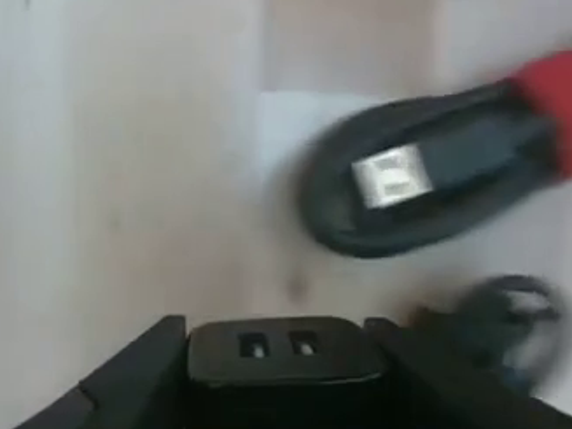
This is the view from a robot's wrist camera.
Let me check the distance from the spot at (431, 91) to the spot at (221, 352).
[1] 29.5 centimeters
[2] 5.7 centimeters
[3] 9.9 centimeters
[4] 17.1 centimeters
3
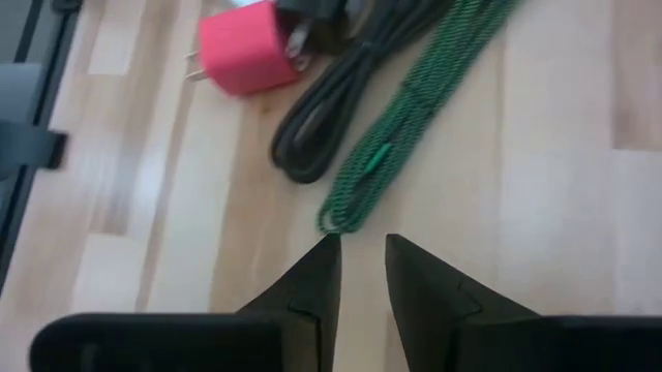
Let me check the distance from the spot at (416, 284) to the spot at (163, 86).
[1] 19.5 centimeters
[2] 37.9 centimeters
1
